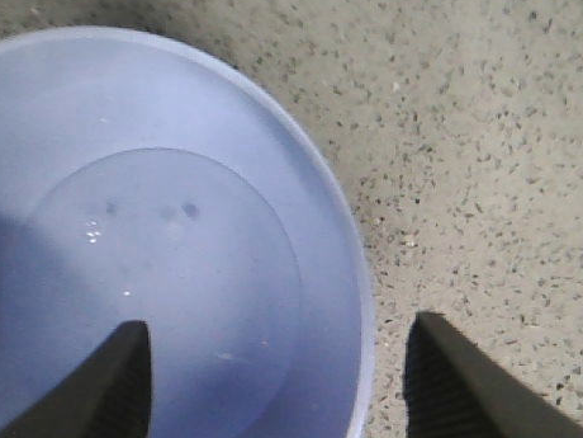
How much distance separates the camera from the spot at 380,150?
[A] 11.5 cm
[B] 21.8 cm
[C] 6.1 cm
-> [B]
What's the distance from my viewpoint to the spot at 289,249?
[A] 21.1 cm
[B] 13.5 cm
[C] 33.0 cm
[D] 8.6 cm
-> [A]
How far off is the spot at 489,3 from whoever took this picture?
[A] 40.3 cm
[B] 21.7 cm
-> [B]
